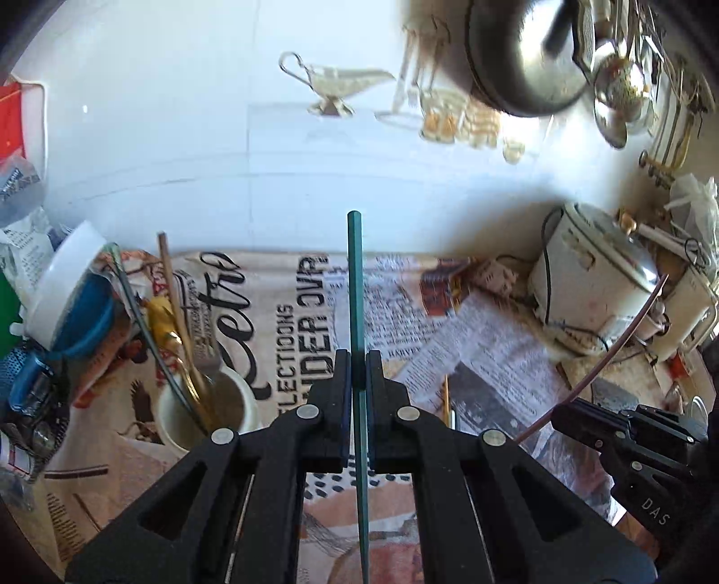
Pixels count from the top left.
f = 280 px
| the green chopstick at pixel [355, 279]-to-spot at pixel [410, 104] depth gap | 5.8 inches. |
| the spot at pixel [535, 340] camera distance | 16.6 inches. |
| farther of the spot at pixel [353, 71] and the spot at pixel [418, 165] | The spot at pixel [418, 165]. |
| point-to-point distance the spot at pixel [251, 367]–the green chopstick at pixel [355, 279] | 9.6 inches. |
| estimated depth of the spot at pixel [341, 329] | 15.1 inches. |
